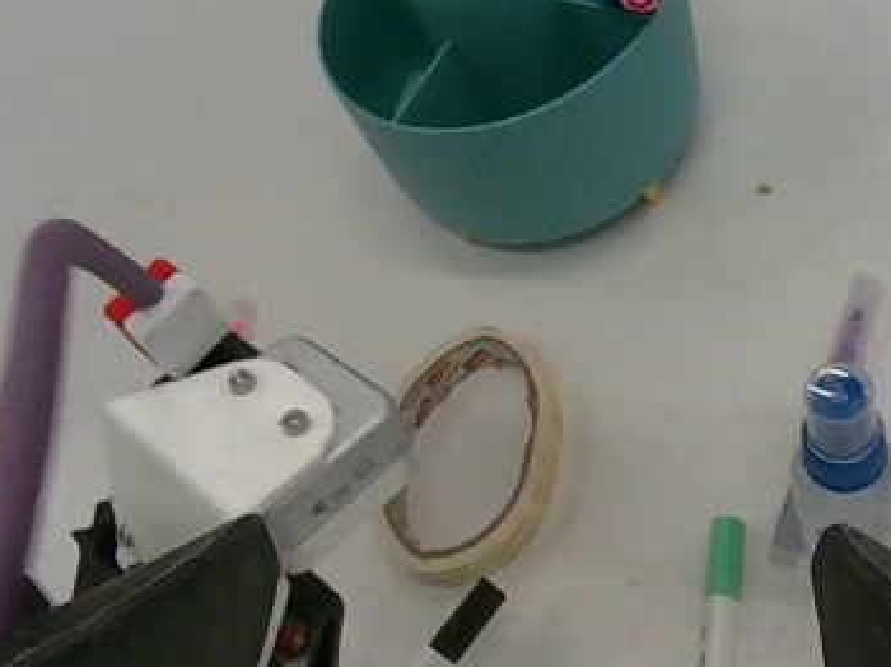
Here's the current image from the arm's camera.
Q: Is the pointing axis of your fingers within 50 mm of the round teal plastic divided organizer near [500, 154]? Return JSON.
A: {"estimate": false}
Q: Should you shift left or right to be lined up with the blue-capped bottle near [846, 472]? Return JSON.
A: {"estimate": "right"}
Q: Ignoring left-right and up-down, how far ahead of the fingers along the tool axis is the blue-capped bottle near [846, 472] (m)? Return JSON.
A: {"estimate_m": 0.080}
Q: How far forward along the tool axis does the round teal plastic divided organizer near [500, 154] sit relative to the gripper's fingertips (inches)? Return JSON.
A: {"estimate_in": 9.2}
